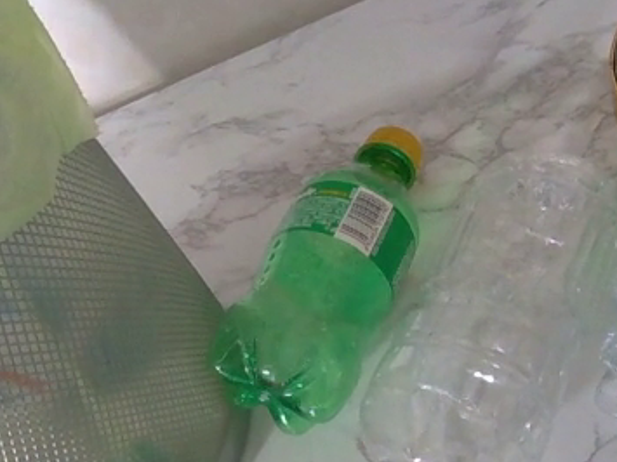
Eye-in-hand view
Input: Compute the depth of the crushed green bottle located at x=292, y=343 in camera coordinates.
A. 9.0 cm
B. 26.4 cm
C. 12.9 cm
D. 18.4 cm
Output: B
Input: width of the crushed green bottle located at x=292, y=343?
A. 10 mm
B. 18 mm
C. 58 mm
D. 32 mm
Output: C
